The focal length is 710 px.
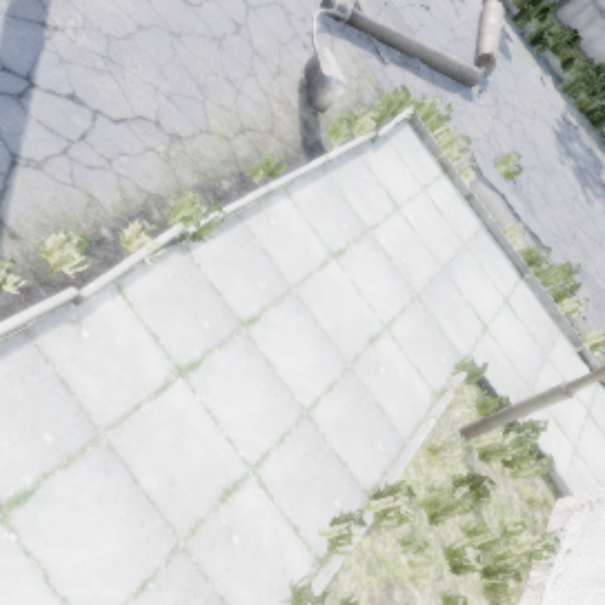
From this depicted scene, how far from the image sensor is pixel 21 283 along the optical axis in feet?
16.4

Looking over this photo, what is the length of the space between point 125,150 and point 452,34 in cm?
1020

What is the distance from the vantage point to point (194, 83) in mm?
8062

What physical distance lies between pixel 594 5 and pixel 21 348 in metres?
20.9

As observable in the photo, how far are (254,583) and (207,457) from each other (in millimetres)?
1038

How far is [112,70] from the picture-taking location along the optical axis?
7.16m

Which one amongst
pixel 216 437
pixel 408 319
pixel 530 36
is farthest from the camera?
pixel 530 36

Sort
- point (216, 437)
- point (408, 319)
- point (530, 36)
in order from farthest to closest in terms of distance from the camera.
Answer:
1. point (530, 36)
2. point (408, 319)
3. point (216, 437)

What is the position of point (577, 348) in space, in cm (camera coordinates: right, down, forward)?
(412, 74, 1171)

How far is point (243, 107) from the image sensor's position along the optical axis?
8512 mm

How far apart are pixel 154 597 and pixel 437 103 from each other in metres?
10.1

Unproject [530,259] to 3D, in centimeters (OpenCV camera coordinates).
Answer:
(349, -65, 1198)

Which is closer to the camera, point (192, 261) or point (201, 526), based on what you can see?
point (201, 526)

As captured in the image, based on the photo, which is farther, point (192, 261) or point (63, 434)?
point (192, 261)

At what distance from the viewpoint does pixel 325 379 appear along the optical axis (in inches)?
283

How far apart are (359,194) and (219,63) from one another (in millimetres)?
2401

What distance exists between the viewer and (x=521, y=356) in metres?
10.3

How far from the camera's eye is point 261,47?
9487 millimetres

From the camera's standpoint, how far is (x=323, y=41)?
35.6ft

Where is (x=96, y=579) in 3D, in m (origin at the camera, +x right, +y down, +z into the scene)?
(-1.39, 1.86, 4.52)

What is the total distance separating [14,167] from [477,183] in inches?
329

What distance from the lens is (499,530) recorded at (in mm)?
7320

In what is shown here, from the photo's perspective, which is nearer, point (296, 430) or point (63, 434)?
point (63, 434)
